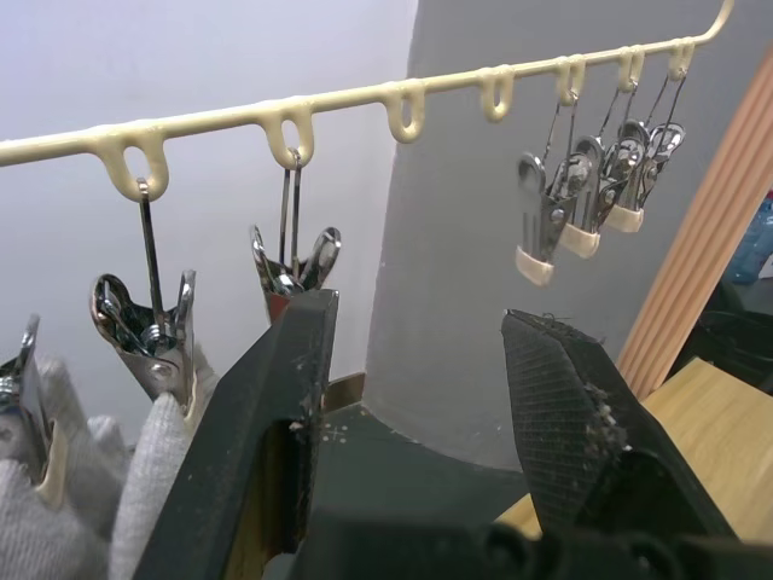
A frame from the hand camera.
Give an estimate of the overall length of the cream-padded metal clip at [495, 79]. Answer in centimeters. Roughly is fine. 2
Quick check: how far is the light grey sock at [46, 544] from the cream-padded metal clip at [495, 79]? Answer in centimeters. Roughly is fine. 21
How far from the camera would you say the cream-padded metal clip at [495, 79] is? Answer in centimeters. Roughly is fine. 18
